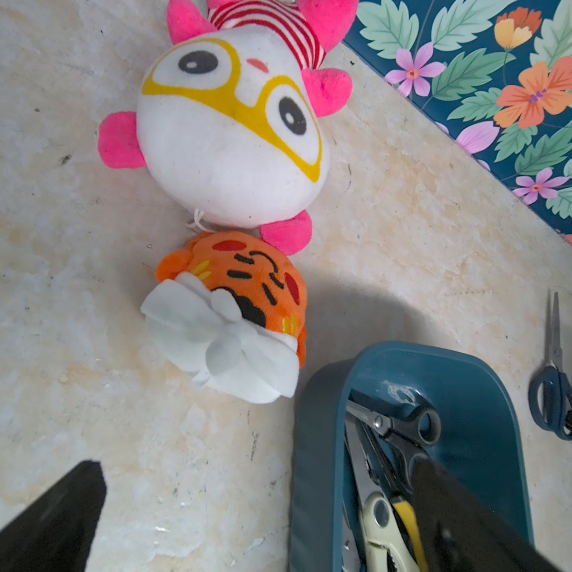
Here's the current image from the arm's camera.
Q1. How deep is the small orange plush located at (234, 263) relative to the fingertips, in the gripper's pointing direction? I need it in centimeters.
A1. Roughly 10.7 centimeters.

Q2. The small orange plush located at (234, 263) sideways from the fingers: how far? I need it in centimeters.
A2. Maybe 1.6 centimeters left.

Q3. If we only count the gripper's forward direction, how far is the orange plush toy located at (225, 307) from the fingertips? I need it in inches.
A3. About 3.1 inches, forward only.

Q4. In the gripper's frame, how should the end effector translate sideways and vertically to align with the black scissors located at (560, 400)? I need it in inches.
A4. It's 13.3 inches right and 7.1 inches down in the gripper's frame.

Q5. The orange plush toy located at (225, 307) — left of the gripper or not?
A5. Yes

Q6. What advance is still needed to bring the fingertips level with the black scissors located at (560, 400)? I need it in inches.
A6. Still 8.4 inches.

